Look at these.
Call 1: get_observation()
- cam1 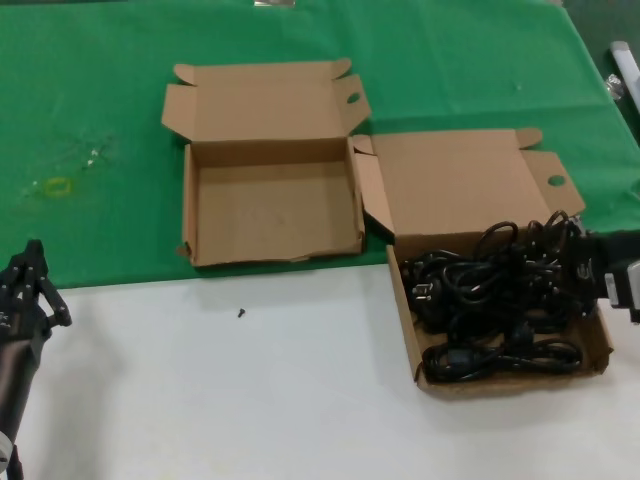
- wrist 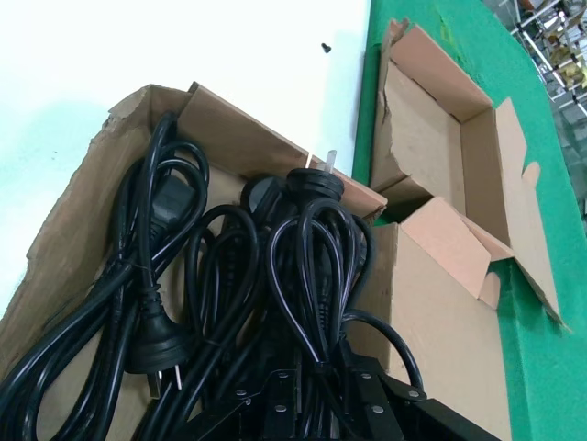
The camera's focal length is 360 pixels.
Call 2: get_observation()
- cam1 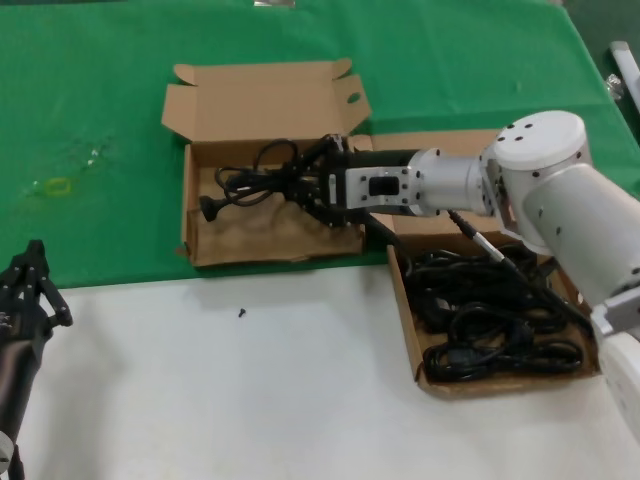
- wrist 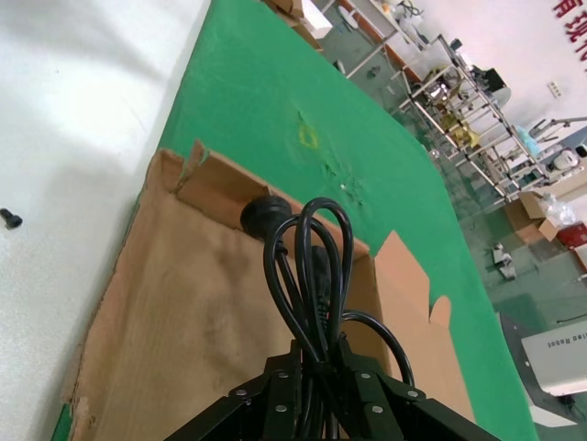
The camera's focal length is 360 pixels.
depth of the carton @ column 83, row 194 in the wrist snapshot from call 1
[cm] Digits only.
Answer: 18.4
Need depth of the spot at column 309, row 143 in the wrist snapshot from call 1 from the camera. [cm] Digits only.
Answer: 35.0
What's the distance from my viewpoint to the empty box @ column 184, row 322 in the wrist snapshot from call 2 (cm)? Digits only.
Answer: 23.4
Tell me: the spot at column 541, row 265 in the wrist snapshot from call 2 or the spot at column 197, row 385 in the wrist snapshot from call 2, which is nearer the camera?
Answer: spot at column 197, row 385 in the wrist snapshot from call 2
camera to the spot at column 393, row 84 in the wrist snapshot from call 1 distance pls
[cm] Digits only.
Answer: 46.6
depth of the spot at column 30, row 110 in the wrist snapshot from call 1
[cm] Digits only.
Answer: 21.4
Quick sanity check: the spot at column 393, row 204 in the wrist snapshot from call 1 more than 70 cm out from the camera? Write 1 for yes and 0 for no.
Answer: 0
